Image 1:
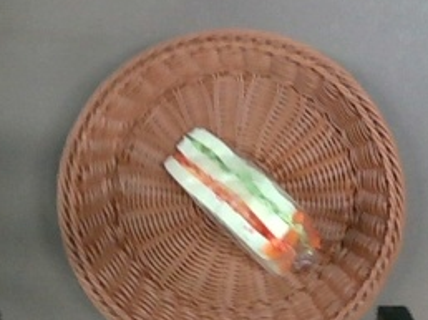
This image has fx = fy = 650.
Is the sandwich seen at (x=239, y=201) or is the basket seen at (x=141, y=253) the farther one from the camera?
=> the basket
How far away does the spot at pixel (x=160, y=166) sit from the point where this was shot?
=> 23 inches
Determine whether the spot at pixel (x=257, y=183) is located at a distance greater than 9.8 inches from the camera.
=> yep
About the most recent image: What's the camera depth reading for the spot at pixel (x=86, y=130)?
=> 22 inches
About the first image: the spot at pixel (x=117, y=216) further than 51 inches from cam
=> nope
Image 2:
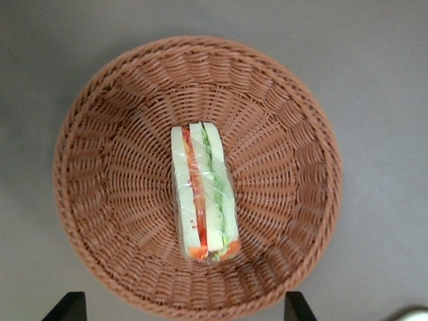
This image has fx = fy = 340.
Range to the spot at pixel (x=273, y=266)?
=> 14 inches
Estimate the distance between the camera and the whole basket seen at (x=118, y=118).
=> 15 inches
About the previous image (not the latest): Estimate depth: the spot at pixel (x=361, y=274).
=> 22 inches
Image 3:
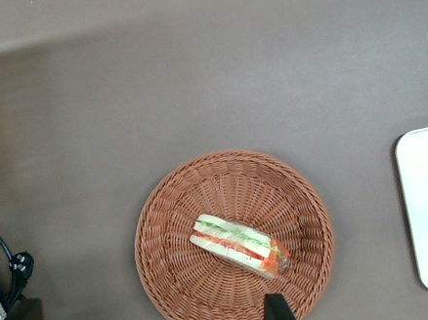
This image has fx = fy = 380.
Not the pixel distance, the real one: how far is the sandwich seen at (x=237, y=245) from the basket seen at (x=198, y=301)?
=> 6 inches
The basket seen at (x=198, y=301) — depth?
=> 23 inches
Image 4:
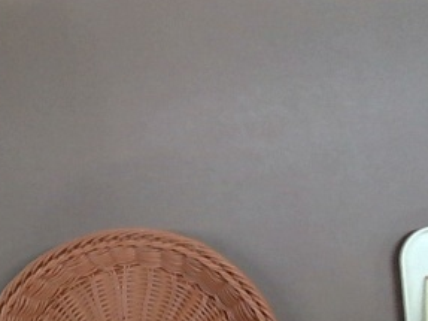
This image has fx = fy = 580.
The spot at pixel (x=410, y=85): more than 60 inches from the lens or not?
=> nope
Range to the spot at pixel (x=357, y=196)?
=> 24 inches
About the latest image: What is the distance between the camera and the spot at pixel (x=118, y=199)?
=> 23 inches
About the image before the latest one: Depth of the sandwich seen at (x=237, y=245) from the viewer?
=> 20 inches
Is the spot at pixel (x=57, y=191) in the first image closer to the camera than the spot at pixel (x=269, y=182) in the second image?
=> nope
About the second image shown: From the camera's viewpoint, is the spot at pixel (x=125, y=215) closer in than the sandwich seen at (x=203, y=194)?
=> nope
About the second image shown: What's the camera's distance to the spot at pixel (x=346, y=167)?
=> 15 inches
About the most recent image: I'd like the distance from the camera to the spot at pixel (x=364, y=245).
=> 24 inches
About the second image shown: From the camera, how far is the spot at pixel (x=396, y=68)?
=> 14 inches
